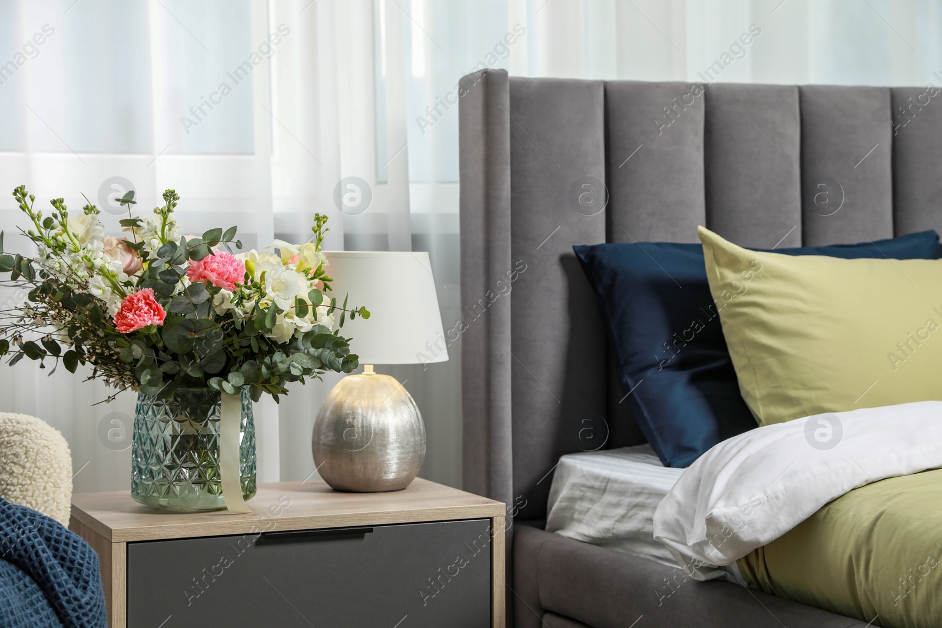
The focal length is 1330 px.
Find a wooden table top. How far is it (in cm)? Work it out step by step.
Position in the image: (282, 512)
Edge pixels: (75, 516), (501, 505)
Apparent size = sqrt((501 - 75)^2 + (516 - 505)^2) = 426 px
Actual size ≈ 49.9 cm
Depth = focal length * actual size / apparent size = 1330 * 49.9 / 426 = 155.8 cm
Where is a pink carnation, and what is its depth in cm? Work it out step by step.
Position in the image: (218, 270)
Edge pixels: (186, 269), (244, 271)
Apparent size = sqrt((244 - 186)^2 + (271 - 269)^2) = 58 px
Actual size ≈ 6.4 cm
Depth = focal length * actual size / apparent size = 1330 * 6.4 / 58 = 146.8 cm
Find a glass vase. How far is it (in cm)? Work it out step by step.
Position in the image: (186, 451)
Edge pixels: (150, 505), (243, 387)
Apparent size = sqrt((243 - 150)^2 + (505 - 387)^2) = 150 px
Actual size ≈ 17.3 cm
Depth = focal length * actual size / apparent size = 1330 * 17.3 / 150 = 153.4 cm
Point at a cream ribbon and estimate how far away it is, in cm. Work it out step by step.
Position in the image: (231, 453)
Edge pixels: (228, 392), (234, 511)
Apparent size = sqrt((234 - 228)^2 + (511 - 392)^2) = 119 px
Actual size ≈ 13.5 cm
Depth = focal length * actual size / apparent size = 1330 * 13.5 / 119 = 150.9 cm
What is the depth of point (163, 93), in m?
1.93
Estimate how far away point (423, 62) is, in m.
2.05
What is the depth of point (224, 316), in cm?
149.3
